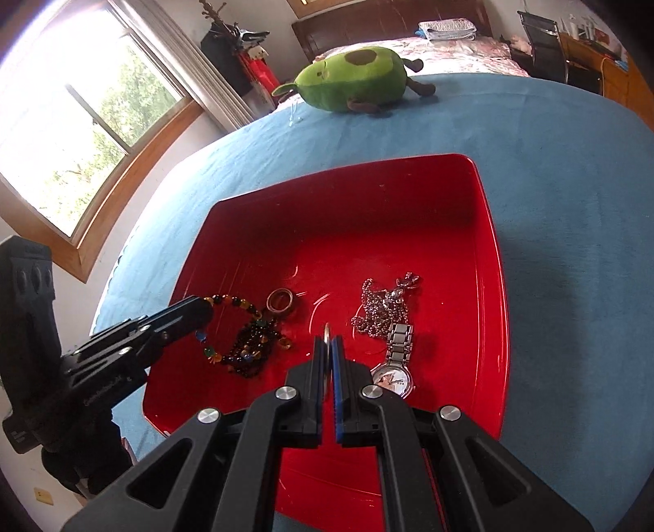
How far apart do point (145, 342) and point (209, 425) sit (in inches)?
2.93

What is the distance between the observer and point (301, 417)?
0.234 ft

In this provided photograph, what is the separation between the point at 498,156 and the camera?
200mm

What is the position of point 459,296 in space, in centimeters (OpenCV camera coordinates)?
(9.8, 1.3, 16.8)

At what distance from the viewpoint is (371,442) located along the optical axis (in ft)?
0.216

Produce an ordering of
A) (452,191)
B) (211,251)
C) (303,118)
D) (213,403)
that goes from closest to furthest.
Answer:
(452,191)
(213,403)
(211,251)
(303,118)

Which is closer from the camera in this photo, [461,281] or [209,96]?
[461,281]

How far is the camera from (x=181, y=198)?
19.90 inches

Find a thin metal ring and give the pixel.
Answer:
(327, 330)

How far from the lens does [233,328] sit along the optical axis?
24.3 centimetres

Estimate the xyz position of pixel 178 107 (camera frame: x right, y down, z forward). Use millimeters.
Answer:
(-1119, -1303, 1329)

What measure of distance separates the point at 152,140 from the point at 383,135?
166.9 cm

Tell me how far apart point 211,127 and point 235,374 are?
201.6cm

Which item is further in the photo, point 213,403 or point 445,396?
point 213,403

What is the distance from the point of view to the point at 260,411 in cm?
6.8

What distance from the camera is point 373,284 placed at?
202 millimetres

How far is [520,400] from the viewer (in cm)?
11.5

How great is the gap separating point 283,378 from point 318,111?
1.495 feet
